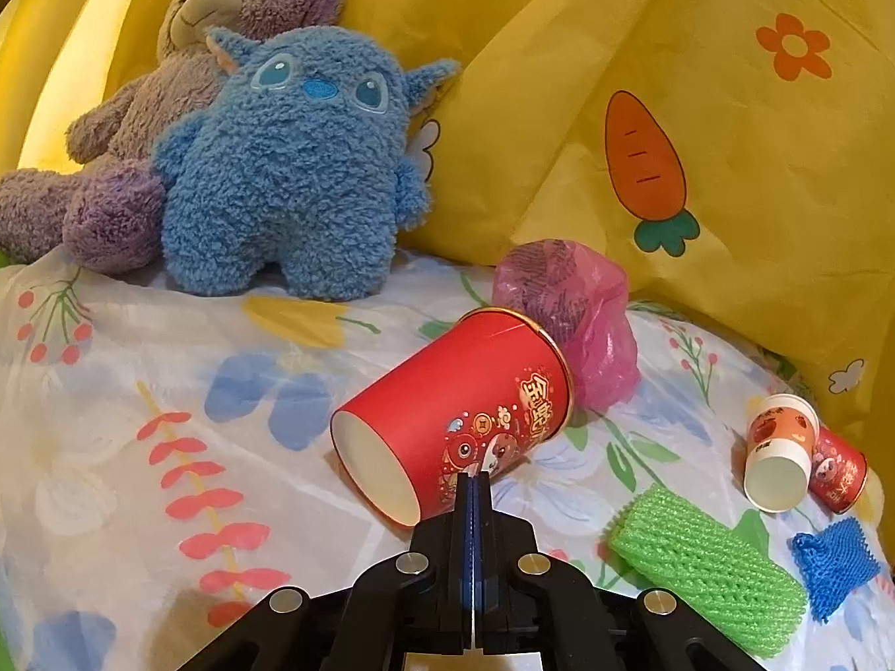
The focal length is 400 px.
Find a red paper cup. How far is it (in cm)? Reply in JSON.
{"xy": [487, 390], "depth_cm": 14.6}
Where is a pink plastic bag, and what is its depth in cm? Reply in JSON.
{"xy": [564, 286], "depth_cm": 20.5}
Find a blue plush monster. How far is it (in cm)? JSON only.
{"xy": [297, 173], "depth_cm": 19.6}
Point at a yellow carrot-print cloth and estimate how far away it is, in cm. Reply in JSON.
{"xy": [682, 152], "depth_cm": 29.5}
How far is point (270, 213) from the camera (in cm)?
20.4
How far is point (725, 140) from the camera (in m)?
0.27
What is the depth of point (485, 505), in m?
0.10
